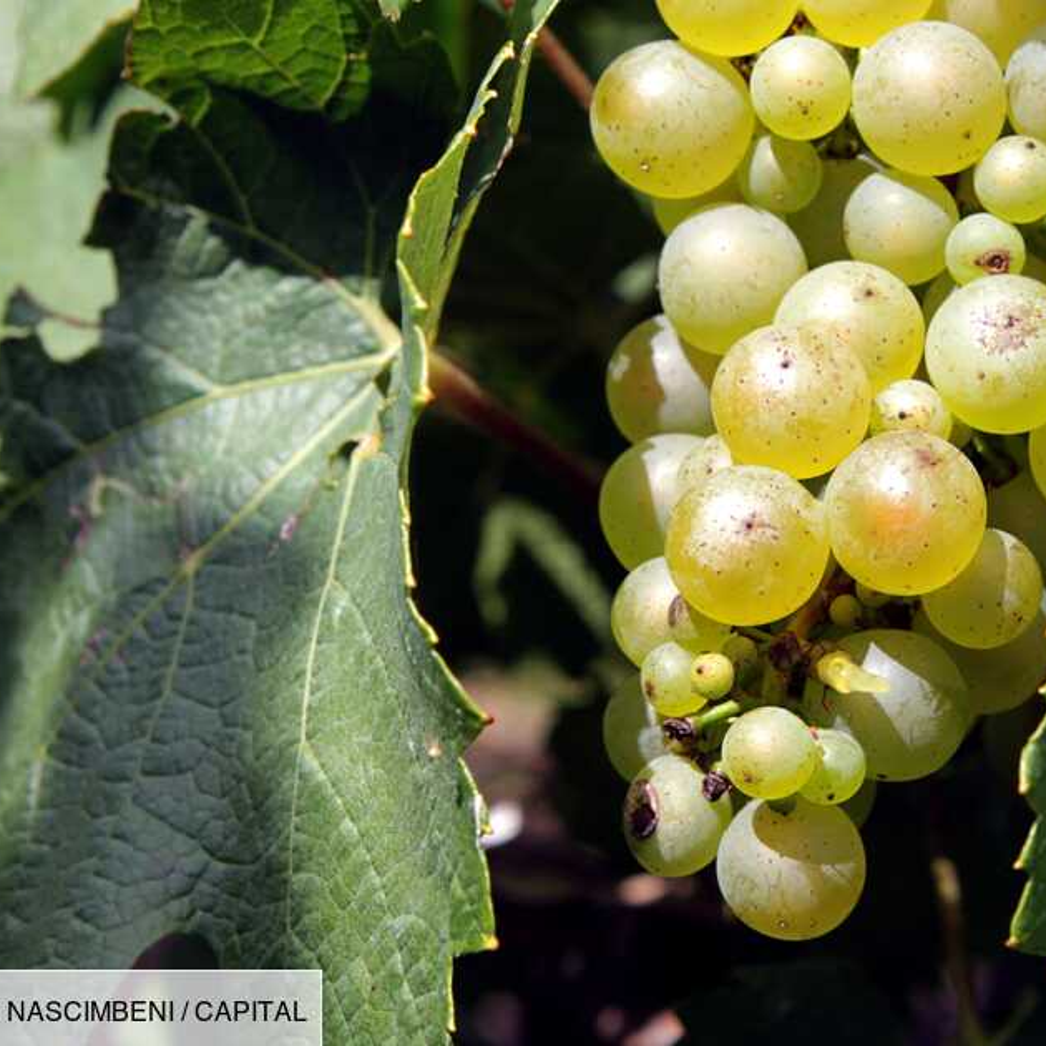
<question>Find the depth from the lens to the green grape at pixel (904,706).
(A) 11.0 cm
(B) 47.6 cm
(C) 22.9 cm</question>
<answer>C</answer>
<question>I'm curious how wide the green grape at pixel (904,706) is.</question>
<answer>1.4 cm.</answer>
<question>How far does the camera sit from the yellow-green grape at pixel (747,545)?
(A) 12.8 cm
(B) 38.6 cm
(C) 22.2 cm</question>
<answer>C</answer>
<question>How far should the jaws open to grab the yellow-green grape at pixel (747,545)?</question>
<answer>1.4 cm.</answer>
